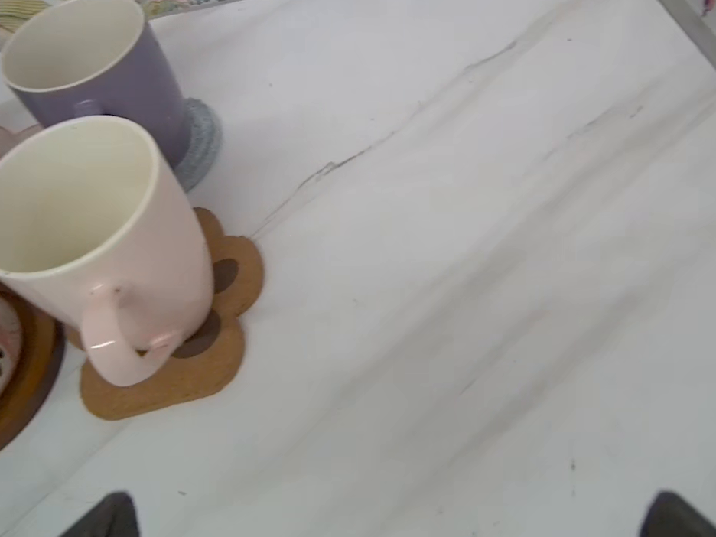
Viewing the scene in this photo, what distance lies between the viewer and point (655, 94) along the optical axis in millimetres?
345

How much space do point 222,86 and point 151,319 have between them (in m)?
0.229

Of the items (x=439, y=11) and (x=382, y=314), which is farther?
(x=439, y=11)

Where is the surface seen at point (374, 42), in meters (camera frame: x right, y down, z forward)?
(0.014, -0.176, 0.414)

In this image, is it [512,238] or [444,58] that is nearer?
[512,238]

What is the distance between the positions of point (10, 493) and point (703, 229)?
0.399m

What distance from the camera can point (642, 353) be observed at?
26.2cm

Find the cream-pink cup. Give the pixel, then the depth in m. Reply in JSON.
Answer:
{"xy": [92, 224], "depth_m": 0.268}

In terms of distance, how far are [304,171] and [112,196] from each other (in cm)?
12.9

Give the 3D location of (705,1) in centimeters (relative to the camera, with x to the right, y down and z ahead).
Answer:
(31.9, -22.9, 43.7)

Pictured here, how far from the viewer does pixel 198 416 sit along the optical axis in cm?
28.2

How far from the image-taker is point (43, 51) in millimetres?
325

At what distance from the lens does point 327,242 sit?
1.064ft

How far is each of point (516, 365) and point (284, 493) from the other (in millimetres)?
130

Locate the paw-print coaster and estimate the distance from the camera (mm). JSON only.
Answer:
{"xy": [179, 385], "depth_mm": 287}

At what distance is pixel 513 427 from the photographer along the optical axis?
0.255m

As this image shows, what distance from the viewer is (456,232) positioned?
314mm

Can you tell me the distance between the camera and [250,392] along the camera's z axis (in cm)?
28.5

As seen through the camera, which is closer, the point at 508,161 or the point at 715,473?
the point at 715,473
